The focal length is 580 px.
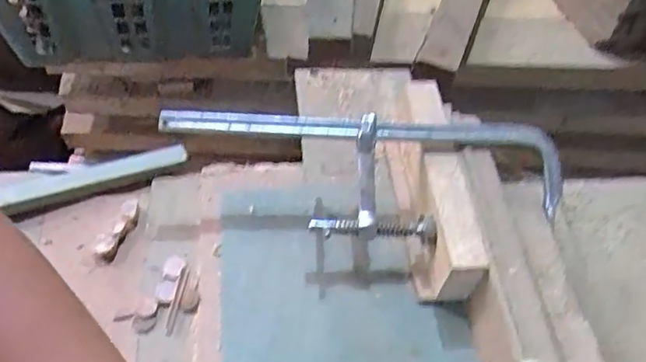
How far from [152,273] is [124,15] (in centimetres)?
41.6

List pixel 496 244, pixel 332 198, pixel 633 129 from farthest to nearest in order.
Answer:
1. pixel 633 129
2. pixel 332 198
3. pixel 496 244

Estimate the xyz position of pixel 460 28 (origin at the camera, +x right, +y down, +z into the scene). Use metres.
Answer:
(0.208, -0.232, 0.872)

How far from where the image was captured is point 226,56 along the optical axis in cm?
87.2

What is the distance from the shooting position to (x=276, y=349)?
0.48 metres

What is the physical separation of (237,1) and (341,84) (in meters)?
0.26

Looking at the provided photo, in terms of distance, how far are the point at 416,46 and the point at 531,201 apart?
43.0 cm

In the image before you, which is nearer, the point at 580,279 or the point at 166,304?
the point at 166,304

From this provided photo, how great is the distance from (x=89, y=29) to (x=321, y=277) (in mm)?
502

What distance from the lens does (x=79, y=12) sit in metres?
0.75

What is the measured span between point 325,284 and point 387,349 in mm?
77

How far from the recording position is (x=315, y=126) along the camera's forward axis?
19.95 inches

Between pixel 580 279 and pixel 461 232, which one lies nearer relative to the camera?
pixel 461 232

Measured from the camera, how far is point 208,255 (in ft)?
1.70

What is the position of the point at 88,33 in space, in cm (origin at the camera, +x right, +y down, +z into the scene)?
(-32.0, -20.1, 78.5)

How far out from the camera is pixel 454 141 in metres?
0.53

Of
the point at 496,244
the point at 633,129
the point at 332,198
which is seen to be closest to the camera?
the point at 496,244

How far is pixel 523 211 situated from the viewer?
0.50 m

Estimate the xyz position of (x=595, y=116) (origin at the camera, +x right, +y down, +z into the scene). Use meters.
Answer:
(0.461, -0.109, 0.976)

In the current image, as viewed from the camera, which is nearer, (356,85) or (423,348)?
(423,348)

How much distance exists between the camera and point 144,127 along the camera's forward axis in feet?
3.18

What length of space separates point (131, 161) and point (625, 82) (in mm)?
776

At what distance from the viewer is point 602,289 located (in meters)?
0.58
